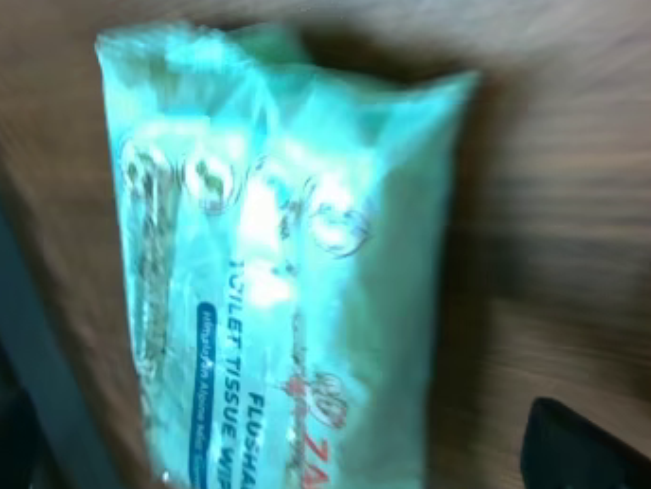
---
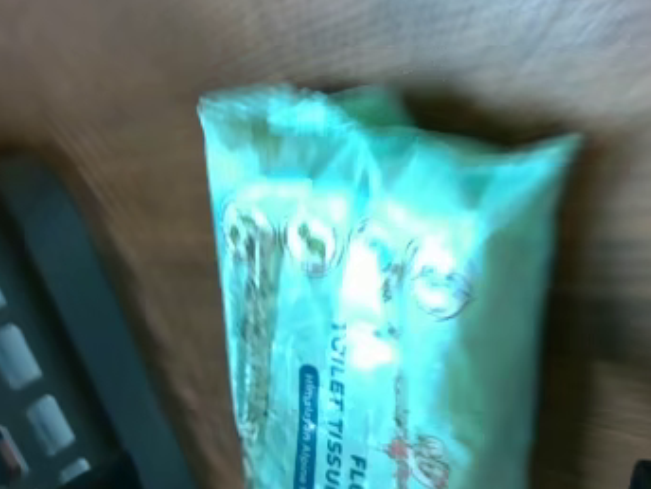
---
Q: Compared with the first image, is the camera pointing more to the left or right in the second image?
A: left
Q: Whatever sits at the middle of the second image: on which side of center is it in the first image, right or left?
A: left
